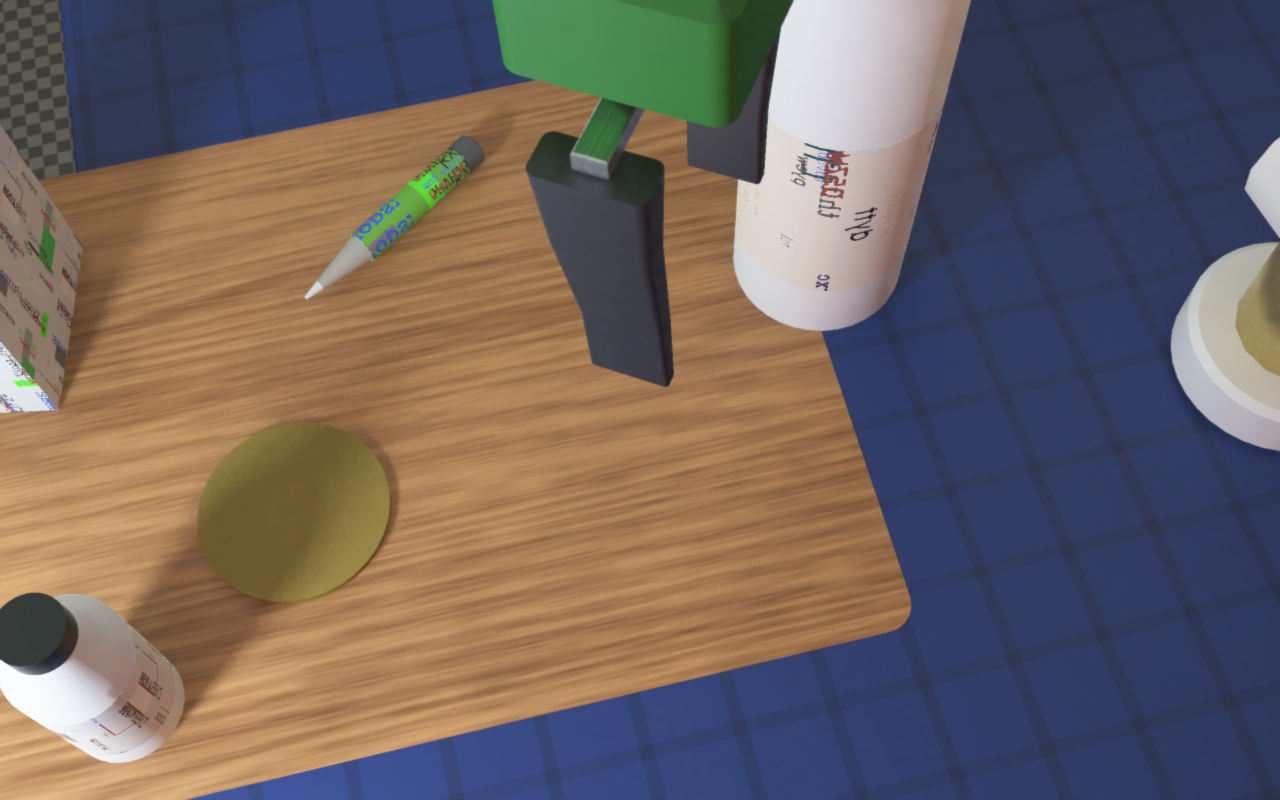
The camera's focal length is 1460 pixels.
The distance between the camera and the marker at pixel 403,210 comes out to seventy-seven centimetres.
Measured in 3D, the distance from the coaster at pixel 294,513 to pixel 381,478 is four centimetres.
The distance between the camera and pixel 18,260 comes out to seventy centimetres.
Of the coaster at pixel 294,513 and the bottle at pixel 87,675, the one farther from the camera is the coaster.
